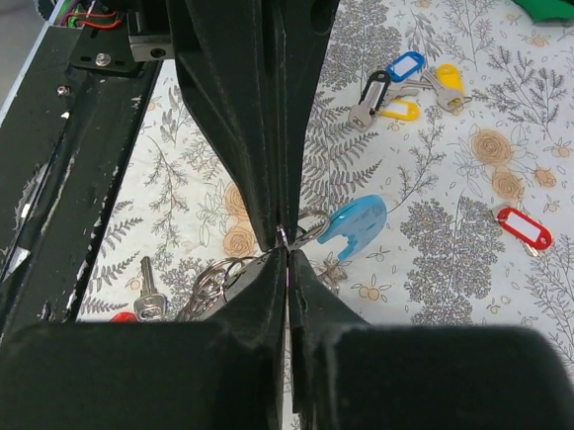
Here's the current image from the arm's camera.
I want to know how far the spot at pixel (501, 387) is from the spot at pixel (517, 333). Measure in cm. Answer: About 0.6 centimeters
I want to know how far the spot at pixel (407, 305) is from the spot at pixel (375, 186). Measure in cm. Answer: About 10.7 centimeters
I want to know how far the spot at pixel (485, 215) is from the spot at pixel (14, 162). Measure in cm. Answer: About 42.4 centimeters
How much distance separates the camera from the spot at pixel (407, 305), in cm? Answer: About 31.0 centimeters
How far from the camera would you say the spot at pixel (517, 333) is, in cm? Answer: About 3.4 centimeters
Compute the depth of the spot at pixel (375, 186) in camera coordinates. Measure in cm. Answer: About 34.8 centimeters
